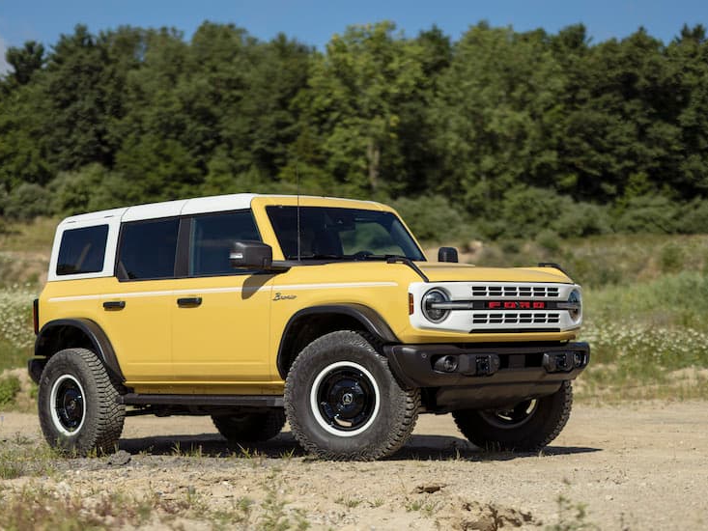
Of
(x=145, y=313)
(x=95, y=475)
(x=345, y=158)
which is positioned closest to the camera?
(x=95, y=475)

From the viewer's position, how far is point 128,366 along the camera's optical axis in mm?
10194

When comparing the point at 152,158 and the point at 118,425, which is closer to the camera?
the point at 118,425

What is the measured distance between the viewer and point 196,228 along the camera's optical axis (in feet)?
32.4

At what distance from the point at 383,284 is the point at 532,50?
224 feet

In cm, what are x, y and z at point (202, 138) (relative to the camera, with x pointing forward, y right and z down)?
(7775, -1062, -890)

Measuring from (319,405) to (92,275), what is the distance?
3144 millimetres

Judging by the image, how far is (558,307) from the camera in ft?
30.2

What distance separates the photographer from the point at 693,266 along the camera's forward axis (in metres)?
46.7

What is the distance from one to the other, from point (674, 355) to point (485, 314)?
12.9 metres

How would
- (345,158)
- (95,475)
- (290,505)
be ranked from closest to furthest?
(290,505) < (95,475) < (345,158)

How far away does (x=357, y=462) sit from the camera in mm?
8514

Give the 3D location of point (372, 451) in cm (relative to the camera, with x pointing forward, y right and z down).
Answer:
(847, 14, 141)

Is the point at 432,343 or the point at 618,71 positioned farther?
the point at 618,71

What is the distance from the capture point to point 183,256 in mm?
9884

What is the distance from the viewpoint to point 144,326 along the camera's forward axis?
395 inches

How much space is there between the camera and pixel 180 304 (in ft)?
31.8

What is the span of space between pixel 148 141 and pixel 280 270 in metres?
67.5

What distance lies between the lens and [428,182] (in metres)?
71.5

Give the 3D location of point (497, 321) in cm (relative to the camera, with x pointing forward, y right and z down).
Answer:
(866, 111, 43)

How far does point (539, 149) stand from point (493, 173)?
3.63m

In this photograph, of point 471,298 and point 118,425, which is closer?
point 471,298

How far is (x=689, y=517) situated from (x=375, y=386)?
2.95m
